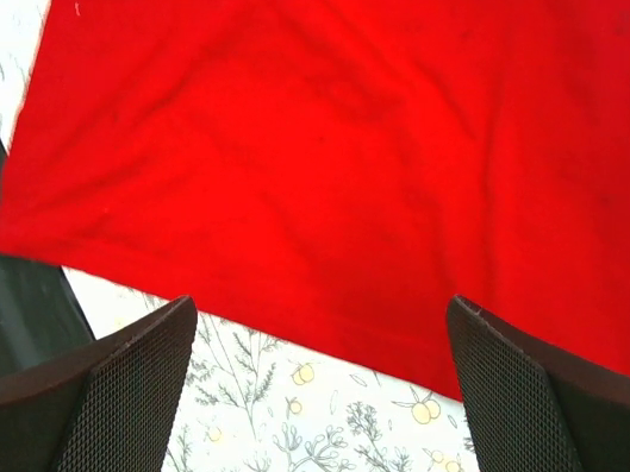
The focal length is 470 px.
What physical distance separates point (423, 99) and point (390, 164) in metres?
0.040

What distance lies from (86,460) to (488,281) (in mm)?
200

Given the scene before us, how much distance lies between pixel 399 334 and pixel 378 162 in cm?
9.5

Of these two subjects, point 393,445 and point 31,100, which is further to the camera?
point 31,100

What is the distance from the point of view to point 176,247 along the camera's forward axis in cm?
29.5

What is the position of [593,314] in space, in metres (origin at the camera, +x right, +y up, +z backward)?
(0.133, -0.038, -0.218)

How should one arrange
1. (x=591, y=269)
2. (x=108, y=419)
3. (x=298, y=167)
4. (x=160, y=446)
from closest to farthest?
(x=108, y=419)
(x=160, y=446)
(x=591, y=269)
(x=298, y=167)

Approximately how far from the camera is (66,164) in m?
0.332

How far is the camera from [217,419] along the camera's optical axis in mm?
276

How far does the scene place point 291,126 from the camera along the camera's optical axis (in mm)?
279

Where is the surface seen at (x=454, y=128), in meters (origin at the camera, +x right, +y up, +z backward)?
(0.074, 0.057, -0.248)

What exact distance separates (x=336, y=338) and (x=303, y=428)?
0.179 ft

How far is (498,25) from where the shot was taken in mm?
245

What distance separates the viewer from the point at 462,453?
23.1 cm

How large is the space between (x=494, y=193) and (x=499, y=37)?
8.3 cm

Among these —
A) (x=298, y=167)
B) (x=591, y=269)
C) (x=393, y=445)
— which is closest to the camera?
(x=591, y=269)

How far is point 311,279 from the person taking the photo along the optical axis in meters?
0.264

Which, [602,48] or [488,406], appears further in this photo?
[602,48]

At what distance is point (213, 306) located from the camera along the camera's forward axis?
11.13 inches

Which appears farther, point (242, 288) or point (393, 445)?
point (242, 288)

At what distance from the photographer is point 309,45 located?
280 mm

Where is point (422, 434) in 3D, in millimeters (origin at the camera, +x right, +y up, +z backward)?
(56, -103, -238)

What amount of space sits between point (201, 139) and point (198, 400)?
0.161 m
